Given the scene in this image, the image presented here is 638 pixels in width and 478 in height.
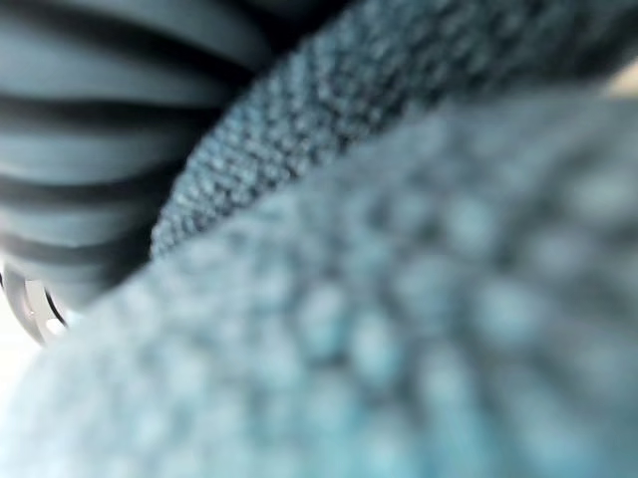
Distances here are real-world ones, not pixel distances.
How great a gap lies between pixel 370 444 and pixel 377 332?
0.024m

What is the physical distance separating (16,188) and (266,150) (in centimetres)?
7.4

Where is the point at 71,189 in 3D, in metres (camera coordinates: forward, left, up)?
(0.088, 0.070, 0.018)

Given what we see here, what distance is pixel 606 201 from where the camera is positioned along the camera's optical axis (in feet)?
0.282

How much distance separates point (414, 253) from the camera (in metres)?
0.083

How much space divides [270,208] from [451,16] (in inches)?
2.40

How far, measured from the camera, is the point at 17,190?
8.6cm

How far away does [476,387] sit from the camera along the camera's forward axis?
64 mm

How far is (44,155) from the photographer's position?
79mm

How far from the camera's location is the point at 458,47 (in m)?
0.069

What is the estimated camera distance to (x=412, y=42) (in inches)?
2.79

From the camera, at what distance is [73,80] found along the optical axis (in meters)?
0.069

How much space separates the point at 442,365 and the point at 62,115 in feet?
0.357

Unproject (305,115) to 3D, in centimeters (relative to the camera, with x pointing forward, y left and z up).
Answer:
(7.7, 0.2, 3.5)

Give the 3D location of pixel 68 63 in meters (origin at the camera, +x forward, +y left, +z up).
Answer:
(0.067, 0.055, 0.042)

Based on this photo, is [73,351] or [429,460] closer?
[429,460]

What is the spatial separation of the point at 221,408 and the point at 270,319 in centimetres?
2.6

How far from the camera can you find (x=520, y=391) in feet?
0.198

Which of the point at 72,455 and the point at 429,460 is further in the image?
the point at 72,455
